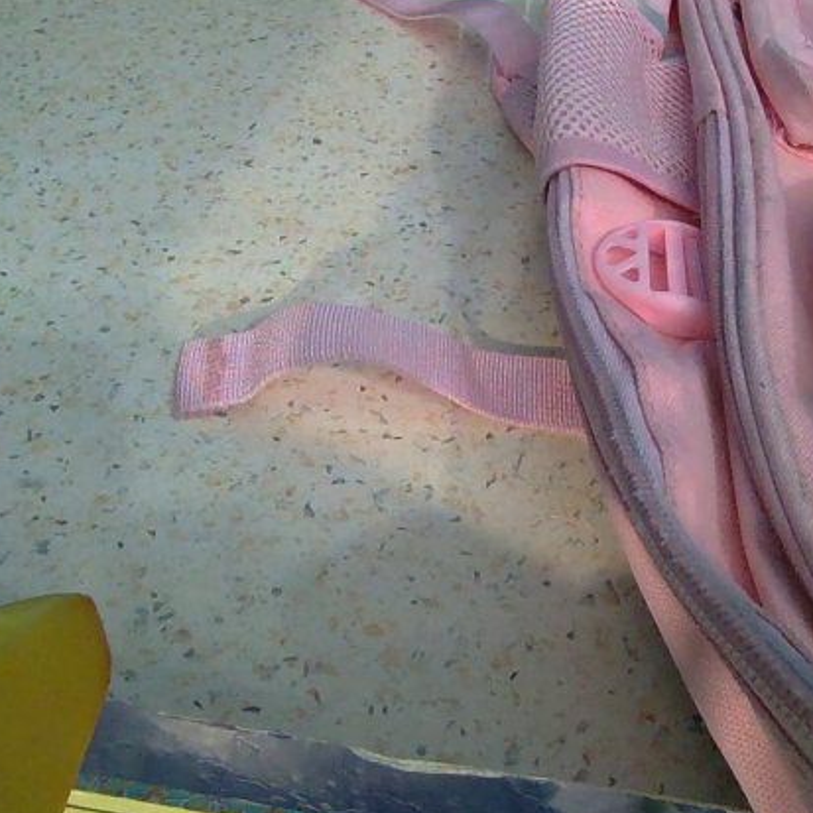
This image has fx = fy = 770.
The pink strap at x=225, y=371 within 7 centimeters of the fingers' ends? No
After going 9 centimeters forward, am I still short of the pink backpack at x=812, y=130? Yes
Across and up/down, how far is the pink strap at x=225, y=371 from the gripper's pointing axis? 7.1 centimeters to the left / 2.5 centimeters down
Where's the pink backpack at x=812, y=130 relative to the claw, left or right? Right
